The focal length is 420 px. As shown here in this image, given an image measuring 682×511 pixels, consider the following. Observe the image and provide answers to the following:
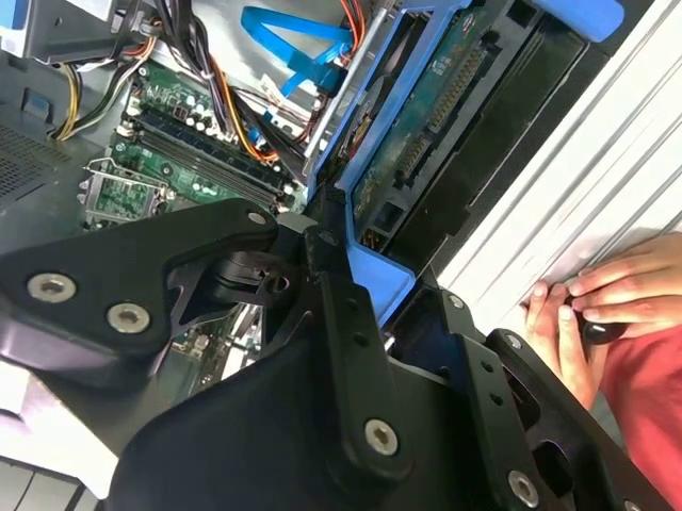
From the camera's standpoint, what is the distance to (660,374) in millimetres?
588

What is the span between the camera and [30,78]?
1.185ft

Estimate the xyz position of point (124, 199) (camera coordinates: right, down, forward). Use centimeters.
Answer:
(-20.8, -5.1, 40.5)

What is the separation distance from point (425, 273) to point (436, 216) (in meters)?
0.019

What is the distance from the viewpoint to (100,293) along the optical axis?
0.069 metres

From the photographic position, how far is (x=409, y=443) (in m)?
0.067

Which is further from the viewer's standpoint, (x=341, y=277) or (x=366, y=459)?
(x=341, y=277)

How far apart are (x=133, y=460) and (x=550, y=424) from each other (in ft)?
0.306

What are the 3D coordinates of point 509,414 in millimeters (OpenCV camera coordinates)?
(34, 33, 84)

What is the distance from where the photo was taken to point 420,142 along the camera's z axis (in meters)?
0.128

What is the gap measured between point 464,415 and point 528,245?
1.341 feet

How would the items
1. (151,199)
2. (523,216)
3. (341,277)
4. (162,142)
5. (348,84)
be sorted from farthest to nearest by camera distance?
(523,216)
(151,199)
(162,142)
(348,84)
(341,277)

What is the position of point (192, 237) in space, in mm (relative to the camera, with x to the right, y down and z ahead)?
(-32, -3, 93)

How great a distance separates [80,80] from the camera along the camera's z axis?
1.096ft

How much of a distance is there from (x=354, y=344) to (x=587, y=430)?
61 millimetres

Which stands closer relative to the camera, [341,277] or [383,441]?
[383,441]

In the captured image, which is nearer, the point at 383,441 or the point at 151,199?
the point at 383,441

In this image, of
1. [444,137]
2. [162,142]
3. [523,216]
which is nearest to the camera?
[444,137]

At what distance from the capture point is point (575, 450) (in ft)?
0.312

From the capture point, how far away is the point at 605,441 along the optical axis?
9.5 centimetres

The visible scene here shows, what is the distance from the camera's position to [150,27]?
0.307 metres

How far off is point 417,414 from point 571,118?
39.3 centimetres

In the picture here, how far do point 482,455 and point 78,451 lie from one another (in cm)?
6.5
